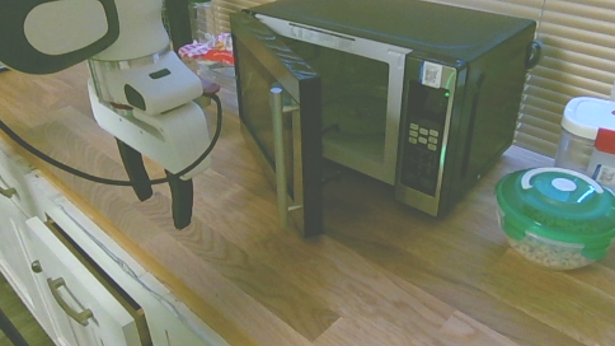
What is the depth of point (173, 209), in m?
0.606
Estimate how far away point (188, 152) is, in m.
0.524
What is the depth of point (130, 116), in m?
0.571
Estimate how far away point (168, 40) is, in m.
0.540
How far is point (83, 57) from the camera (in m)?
0.454
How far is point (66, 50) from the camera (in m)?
0.434
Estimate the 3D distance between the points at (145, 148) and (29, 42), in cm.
18.3
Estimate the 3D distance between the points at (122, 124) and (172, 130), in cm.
11.7
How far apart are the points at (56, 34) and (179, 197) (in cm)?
23.3
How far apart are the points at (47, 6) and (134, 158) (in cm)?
26.0
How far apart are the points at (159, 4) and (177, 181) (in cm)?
19.3
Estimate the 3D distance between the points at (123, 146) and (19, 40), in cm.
23.7
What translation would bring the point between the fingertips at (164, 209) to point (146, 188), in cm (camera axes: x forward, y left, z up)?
1.7, 2.9, 2.5
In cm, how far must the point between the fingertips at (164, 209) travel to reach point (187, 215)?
5.1
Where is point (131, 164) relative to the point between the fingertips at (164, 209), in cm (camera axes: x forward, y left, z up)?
-1.3, 3.8, 5.8
